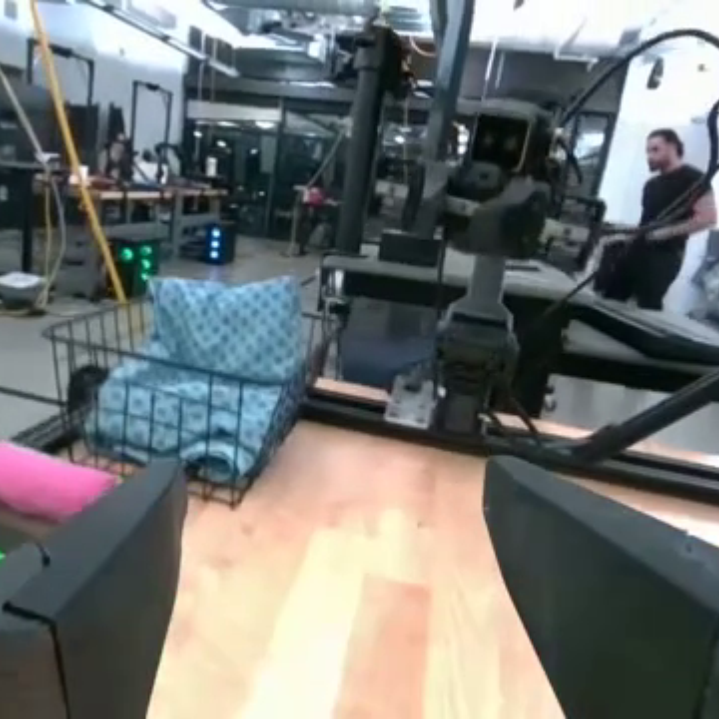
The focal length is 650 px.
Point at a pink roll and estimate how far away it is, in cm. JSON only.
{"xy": [48, 488], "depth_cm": 43.1}
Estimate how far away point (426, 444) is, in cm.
72.9
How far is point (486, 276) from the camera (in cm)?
71.5
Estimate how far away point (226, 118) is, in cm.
511.4
